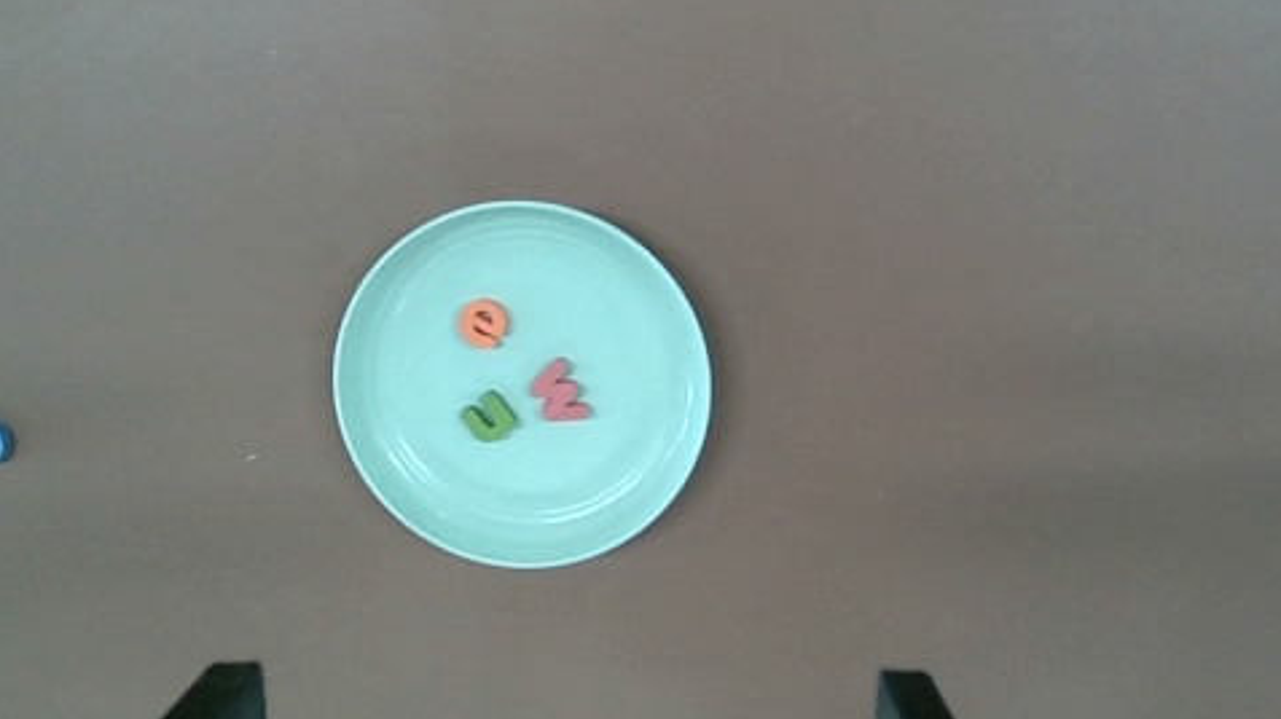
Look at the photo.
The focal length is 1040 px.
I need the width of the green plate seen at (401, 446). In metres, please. 0.199 metres
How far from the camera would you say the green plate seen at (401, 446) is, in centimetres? 57.1 centimetres
